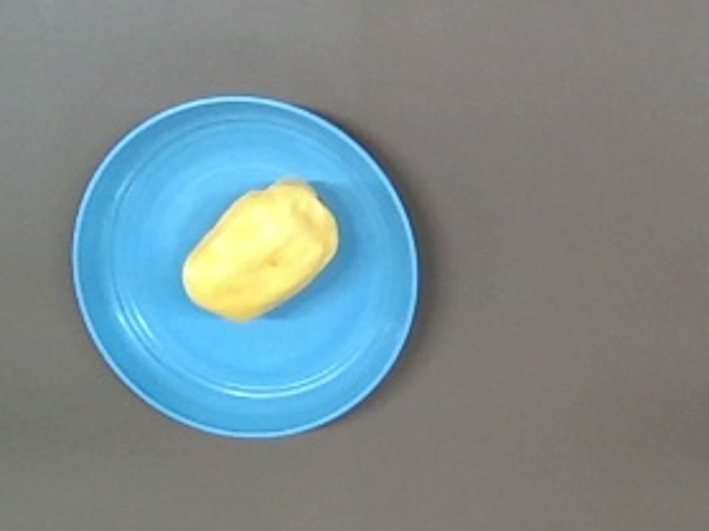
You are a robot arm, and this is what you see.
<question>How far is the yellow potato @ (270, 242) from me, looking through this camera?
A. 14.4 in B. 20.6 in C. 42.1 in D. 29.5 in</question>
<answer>B.</answer>
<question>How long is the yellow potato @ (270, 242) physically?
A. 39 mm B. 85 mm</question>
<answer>B.</answer>
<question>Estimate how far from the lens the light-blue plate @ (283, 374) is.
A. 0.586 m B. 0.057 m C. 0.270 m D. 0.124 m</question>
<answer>A.</answer>
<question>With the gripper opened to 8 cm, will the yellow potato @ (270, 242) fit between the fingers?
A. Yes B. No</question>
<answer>A.</answer>
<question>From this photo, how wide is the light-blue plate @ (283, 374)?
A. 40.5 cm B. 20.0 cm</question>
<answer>B.</answer>
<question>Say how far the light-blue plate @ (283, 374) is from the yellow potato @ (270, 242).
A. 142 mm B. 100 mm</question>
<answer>B.</answer>
